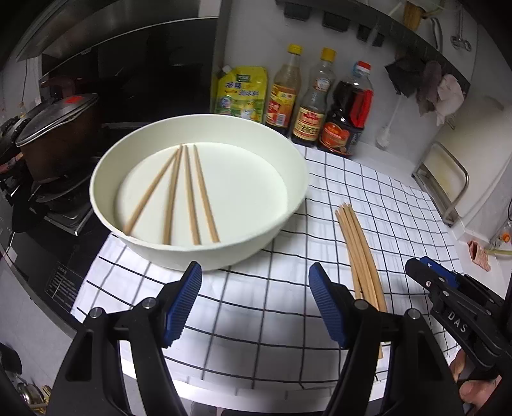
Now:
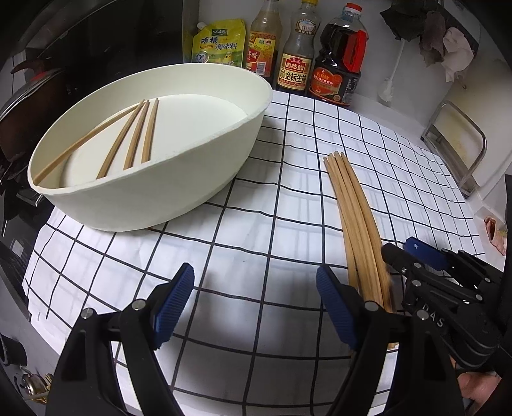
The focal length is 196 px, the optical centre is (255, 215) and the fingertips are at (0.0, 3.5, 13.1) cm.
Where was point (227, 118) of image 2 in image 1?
[263, 176]
